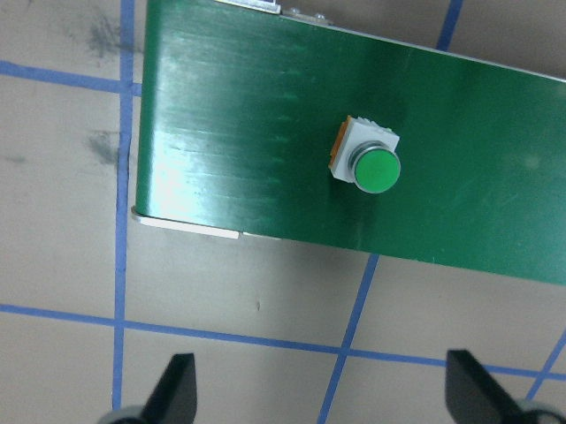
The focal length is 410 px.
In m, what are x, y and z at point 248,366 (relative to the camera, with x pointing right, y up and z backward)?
(-0.044, -0.172, -0.448)

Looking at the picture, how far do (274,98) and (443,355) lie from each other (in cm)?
35.0

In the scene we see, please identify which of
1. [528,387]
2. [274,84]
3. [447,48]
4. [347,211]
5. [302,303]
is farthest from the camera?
[528,387]

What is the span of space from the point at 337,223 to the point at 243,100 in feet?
0.36

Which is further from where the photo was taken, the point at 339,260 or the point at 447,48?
the point at 339,260

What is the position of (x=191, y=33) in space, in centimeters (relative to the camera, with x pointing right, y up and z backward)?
(-5.8, 10.7, -24.7)

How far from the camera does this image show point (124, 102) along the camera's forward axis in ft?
1.08

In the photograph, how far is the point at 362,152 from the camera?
9.88 inches

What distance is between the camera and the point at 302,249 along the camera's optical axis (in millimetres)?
391

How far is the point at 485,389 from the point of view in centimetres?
11.7

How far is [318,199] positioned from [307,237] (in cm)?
3.1

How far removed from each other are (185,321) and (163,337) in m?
0.03

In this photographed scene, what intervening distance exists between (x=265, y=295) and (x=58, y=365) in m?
0.24

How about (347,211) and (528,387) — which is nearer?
(347,211)

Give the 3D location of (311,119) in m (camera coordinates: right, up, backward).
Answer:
(0.016, 0.059, -0.270)

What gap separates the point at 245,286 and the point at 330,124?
0.20 metres

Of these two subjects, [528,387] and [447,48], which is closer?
[447,48]

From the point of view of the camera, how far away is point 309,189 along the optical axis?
0.948ft

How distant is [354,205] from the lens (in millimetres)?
294

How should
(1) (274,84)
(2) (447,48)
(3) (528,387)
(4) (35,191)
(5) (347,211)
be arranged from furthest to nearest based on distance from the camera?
(3) (528,387) → (4) (35,191) → (2) (447,48) → (5) (347,211) → (1) (274,84)

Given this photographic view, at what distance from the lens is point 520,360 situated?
0.46m

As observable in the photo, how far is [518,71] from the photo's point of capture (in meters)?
0.26

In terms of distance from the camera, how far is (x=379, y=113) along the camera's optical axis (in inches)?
10.63
